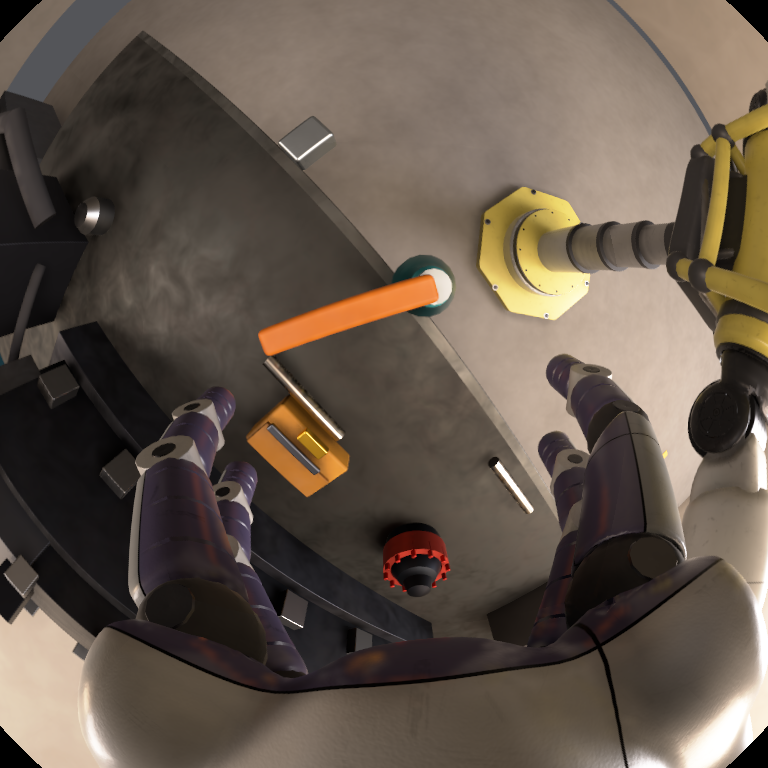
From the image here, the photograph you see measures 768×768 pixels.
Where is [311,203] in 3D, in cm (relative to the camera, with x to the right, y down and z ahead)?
(-10.0, -24.8, 36.8)

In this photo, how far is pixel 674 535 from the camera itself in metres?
0.040

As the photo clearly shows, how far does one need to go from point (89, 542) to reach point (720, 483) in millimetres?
809

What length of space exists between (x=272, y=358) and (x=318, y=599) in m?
0.456

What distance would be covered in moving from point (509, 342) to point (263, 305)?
1.149 meters

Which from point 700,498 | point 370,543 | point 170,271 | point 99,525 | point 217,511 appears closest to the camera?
point 217,511

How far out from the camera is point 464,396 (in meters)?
0.461

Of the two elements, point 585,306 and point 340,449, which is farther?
point 585,306

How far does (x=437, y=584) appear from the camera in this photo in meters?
0.614

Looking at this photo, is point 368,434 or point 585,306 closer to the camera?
point 368,434

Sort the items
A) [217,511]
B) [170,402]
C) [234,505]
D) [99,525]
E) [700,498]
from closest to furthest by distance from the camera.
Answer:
[217,511] < [234,505] < [700,498] < [99,525] < [170,402]

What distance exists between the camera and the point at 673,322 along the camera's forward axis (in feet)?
4.098

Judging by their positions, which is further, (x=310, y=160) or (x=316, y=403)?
(x=316, y=403)

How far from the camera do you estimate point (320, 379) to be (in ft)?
1.476

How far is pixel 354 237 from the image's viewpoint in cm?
38.6

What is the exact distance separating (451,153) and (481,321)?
0.749 meters

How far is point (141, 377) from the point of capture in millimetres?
443

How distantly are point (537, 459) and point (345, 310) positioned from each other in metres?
1.569

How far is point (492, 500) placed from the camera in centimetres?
53.0

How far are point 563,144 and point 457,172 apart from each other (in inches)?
23.75

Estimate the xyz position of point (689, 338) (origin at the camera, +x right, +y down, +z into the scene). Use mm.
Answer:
(1953, -291, 1278)

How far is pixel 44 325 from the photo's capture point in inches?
15.62

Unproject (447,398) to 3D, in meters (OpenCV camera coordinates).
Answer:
(0.096, 0.022, 0.462)
